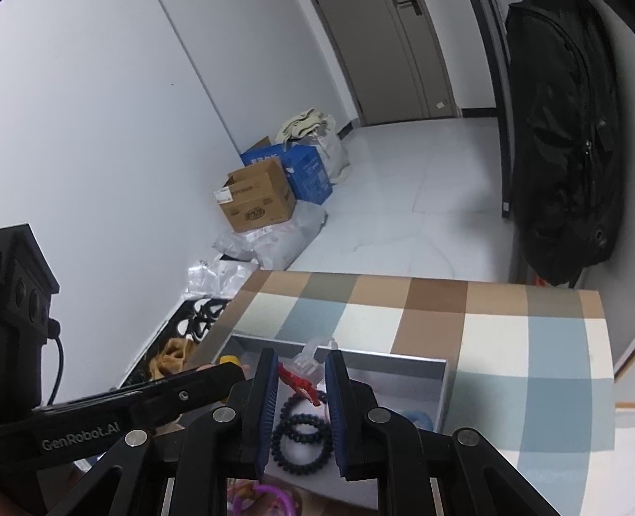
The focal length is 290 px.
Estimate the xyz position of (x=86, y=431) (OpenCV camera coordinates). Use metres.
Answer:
(-0.081, 0.059, 0.065)

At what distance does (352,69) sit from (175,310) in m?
2.231

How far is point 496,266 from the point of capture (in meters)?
0.802

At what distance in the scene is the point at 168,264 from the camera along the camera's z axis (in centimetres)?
103.5

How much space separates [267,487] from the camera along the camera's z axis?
0.163 m

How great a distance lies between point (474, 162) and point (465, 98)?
963 mm

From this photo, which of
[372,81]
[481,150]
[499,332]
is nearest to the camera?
[499,332]

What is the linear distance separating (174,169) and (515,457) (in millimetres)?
1248

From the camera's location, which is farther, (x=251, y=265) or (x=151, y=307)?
(x=251, y=265)

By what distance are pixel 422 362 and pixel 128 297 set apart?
104.2cm

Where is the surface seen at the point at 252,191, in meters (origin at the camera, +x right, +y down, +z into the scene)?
(-0.251, -0.262, 1.109)

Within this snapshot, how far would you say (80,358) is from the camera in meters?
0.710

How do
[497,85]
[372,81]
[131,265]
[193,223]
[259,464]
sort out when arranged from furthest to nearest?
[372,81]
[193,223]
[131,265]
[497,85]
[259,464]

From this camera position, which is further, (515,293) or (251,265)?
(251,265)

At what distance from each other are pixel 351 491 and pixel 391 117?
256.9cm

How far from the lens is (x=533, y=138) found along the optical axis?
28.6 cm

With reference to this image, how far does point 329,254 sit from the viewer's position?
113.0cm

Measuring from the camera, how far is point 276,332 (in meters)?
0.316

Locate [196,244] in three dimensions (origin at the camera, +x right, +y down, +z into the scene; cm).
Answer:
(-50.1, -6.0, 114.6)

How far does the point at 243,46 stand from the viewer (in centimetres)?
127.9

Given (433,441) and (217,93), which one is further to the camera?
(217,93)

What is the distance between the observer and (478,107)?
6.038ft

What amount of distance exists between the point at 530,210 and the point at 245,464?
1.575ft
